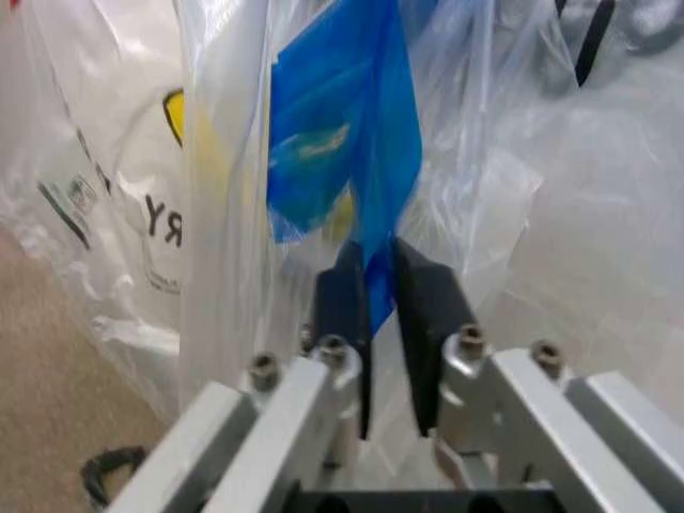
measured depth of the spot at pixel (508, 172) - 6.4 inches
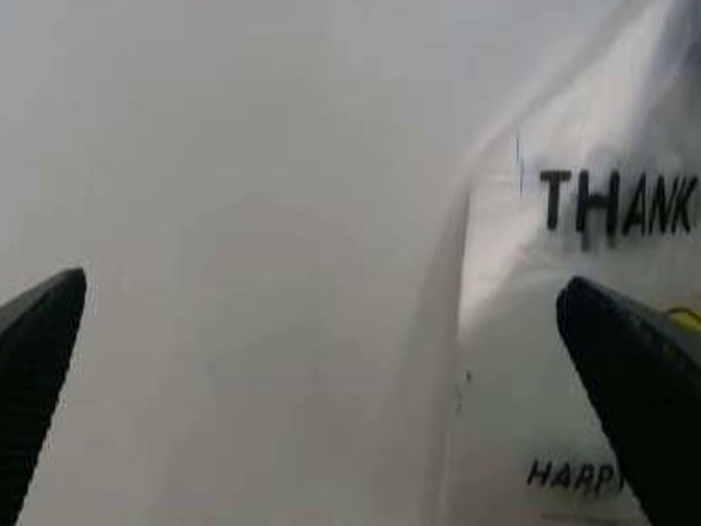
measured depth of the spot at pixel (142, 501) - 17.0 inches
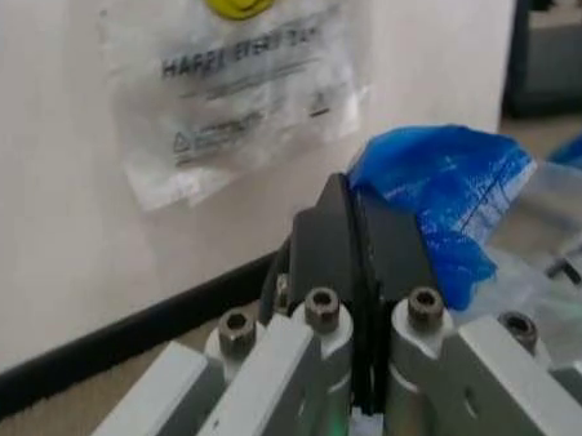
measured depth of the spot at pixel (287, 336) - 3.1 inches
